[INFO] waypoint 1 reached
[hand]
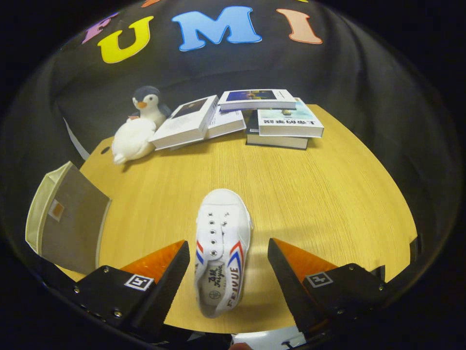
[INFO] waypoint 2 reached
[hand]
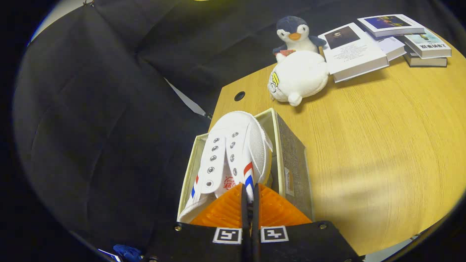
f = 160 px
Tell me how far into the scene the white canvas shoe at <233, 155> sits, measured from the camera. 0.162 m
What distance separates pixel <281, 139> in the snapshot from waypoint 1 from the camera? 0.377 m
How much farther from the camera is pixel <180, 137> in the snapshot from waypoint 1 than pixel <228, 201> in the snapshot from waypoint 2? 0.272 m
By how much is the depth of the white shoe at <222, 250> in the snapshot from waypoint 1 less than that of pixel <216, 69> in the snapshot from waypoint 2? 0.645 m
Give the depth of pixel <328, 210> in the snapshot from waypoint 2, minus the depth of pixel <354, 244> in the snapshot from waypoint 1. 0.054 m
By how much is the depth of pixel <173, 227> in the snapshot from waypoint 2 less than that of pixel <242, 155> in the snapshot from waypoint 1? 0.313 m
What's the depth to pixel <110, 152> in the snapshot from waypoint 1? 0.556 m
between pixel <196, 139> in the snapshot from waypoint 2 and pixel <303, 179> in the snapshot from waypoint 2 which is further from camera pixel <196, 139> in the snapshot from waypoint 2
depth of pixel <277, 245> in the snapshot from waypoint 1 0.125 m
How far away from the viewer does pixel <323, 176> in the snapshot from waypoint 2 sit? 0.293 m
